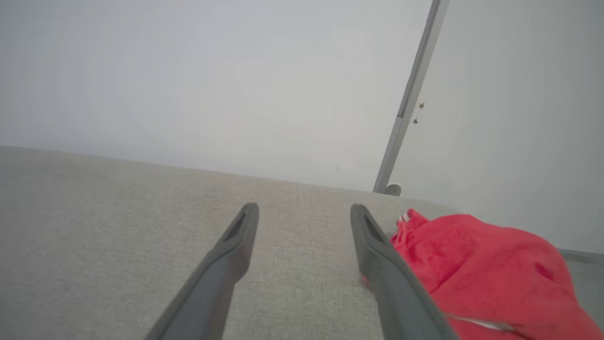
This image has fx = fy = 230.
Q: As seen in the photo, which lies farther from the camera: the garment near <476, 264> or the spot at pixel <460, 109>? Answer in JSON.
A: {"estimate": "spot at pixel <460, 109>"}
